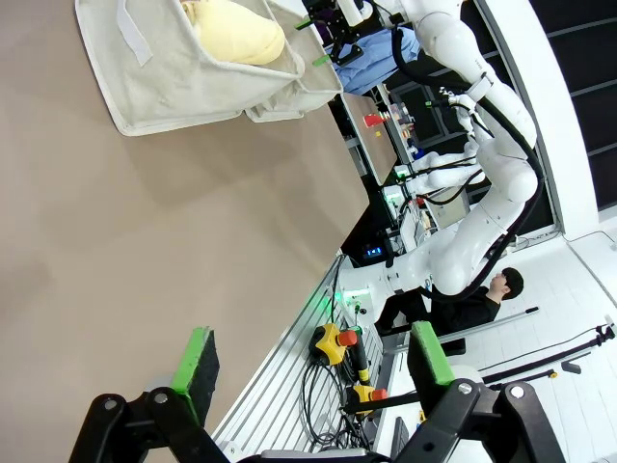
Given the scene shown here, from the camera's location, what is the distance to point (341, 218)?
0.863 m

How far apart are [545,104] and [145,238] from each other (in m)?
4.351

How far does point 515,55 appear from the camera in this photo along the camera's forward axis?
3147 millimetres

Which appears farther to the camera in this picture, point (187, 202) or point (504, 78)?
point (504, 78)

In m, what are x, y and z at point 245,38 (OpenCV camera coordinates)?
(-0.084, -0.265, 0.410)

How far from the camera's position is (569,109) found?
3056 millimetres

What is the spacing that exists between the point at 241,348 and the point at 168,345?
11.2 cm

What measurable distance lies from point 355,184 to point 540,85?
11.878ft

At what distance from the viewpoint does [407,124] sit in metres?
4.207

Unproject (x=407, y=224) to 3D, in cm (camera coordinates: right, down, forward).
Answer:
(67.3, -8.7, 230.9)

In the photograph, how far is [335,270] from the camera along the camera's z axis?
1.093 metres

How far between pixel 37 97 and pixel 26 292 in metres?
0.185

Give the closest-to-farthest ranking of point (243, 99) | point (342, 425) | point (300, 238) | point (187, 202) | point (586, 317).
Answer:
point (187, 202), point (243, 99), point (300, 238), point (342, 425), point (586, 317)

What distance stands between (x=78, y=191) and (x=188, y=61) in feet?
0.518

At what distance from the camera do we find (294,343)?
77.1 cm

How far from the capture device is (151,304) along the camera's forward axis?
1.031ft

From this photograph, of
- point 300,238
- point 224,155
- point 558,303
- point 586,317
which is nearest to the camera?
point 224,155

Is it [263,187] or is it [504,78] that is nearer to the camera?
[263,187]

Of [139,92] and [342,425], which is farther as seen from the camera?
[342,425]

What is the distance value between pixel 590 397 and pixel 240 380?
257.9 cm

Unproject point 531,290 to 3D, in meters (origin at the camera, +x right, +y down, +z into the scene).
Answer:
(2.285, 0.549, 3.042)

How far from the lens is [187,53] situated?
0.281 m

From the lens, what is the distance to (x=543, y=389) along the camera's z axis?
1.994 metres
